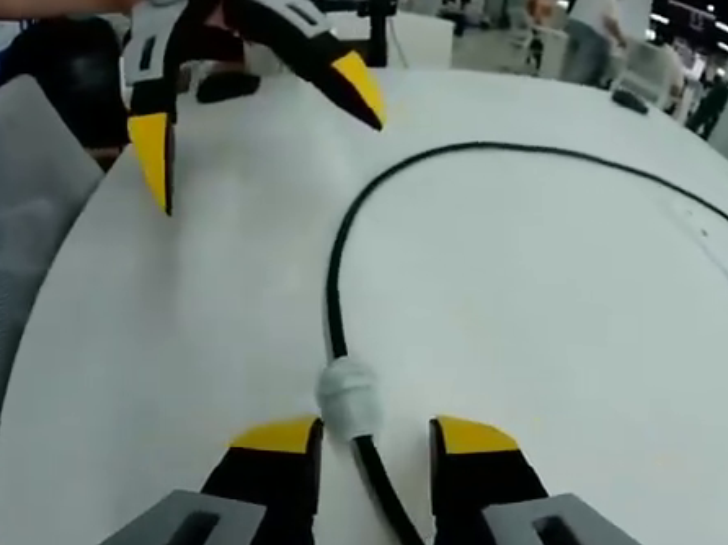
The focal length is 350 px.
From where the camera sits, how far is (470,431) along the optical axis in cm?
9.2

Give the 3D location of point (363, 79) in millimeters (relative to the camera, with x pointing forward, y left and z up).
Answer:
(176, 0, 111)

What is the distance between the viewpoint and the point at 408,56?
171.9cm

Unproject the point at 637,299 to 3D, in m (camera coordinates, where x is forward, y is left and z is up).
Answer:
(0.176, -0.181, -0.021)

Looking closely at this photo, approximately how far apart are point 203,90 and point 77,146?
234mm

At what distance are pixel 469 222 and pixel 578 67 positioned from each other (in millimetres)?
3665

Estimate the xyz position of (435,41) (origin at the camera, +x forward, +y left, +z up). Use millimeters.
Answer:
(1675, -425, 1351)

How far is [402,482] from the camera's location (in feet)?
0.38

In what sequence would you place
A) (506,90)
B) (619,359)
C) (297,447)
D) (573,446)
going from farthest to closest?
(506,90) → (619,359) → (573,446) → (297,447)

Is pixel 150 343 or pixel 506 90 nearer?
pixel 150 343

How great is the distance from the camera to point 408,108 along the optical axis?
386mm

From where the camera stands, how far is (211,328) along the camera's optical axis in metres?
0.16

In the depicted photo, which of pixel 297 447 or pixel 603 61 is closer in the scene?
pixel 297 447

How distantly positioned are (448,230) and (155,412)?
19.8 centimetres

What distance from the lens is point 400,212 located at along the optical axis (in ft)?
0.76

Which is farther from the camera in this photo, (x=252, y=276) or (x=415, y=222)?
(x=415, y=222)

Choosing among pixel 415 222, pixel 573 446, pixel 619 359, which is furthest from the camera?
pixel 415 222

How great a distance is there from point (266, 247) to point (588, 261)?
0.700 feet

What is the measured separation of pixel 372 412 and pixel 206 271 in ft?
0.42

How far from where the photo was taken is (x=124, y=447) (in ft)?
0.37

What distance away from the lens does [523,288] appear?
0.19 m

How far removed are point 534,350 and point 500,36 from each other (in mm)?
5788

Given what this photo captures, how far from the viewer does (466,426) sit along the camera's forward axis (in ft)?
0.31
